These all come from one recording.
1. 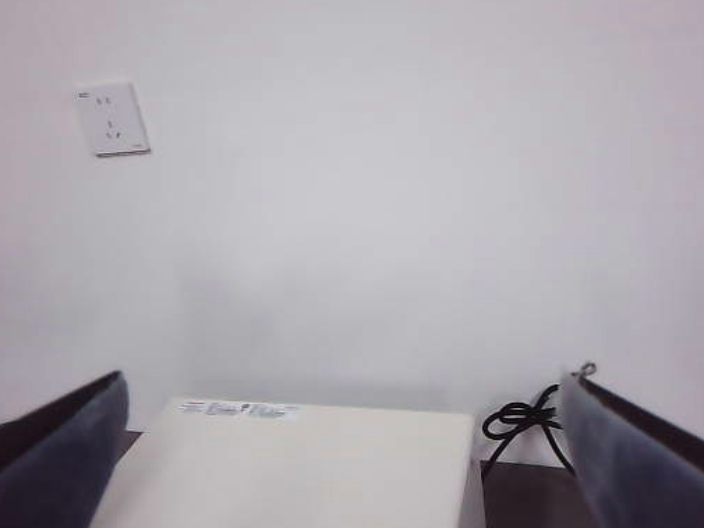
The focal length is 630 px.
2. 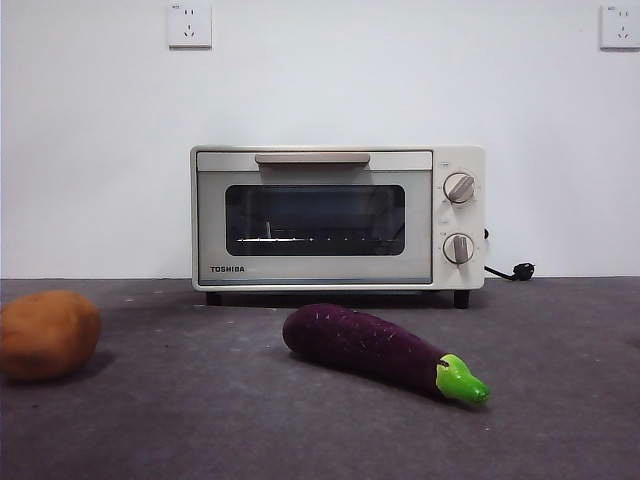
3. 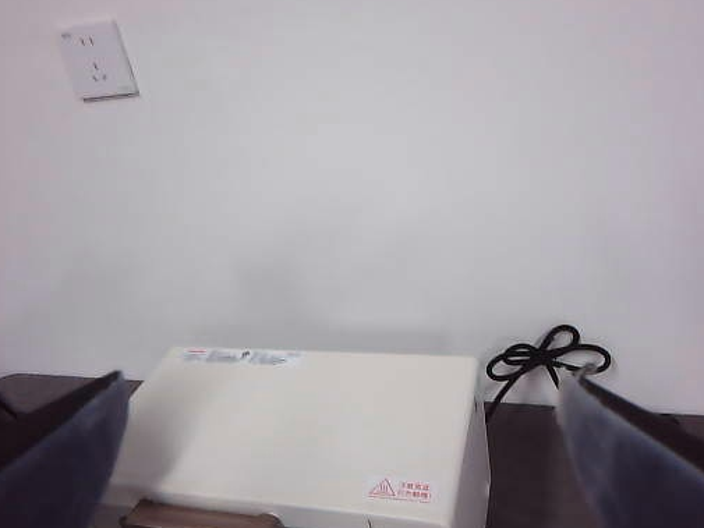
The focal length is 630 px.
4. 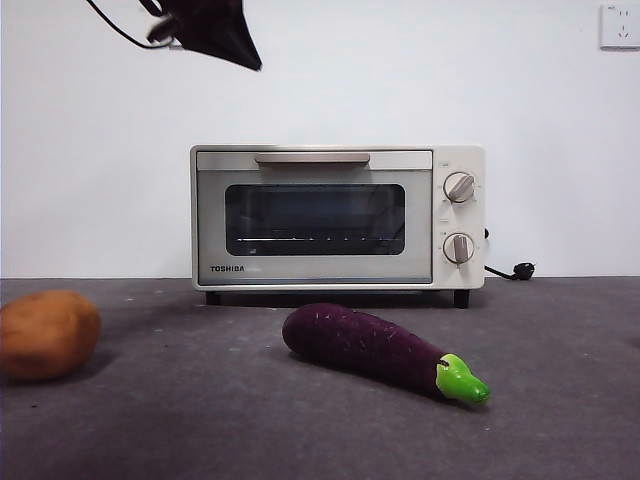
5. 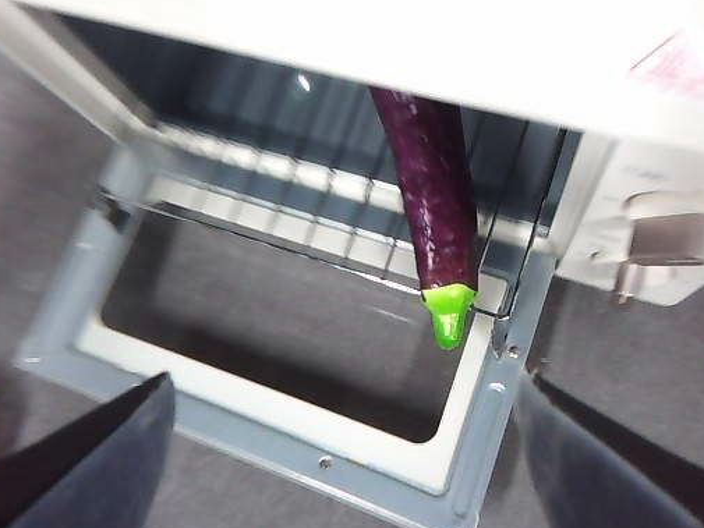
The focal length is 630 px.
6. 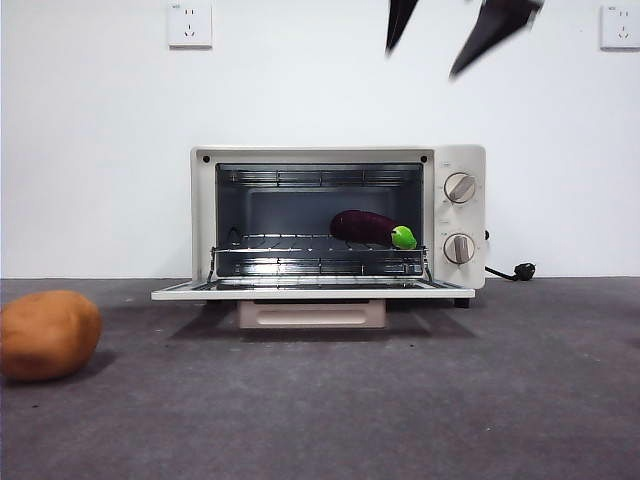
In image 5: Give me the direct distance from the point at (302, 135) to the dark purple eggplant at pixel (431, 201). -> ~14.1 cm
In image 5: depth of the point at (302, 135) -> ~40.4 cm
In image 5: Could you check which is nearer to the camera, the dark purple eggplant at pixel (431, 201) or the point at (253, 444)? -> the dark purple eggplant at pixel (431, 201)
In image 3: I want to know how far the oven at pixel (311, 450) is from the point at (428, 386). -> ~13.1 cm
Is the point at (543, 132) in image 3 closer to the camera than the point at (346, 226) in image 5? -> no
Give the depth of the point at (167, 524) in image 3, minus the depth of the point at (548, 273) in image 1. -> -22.2 cm
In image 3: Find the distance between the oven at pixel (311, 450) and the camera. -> ~56.1 cm
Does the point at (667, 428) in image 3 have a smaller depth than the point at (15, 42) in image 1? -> yes
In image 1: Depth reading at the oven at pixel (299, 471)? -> ~60.8 cm
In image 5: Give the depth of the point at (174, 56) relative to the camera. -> ~40.8 cm
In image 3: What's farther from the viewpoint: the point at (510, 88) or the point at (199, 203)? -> the point at (199, 203)
